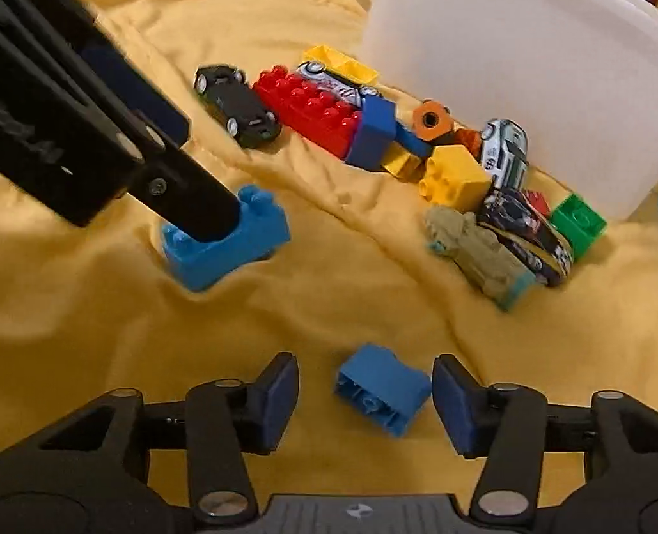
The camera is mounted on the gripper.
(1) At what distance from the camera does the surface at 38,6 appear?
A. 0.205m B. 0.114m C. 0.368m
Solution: B
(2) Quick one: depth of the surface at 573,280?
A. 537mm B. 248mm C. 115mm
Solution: B
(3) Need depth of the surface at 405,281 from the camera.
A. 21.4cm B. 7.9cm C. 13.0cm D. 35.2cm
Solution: A
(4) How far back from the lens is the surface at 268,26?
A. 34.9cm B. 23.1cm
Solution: A
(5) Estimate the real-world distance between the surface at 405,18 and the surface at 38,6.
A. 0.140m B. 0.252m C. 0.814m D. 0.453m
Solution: B
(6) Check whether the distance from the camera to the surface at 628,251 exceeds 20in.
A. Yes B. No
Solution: B
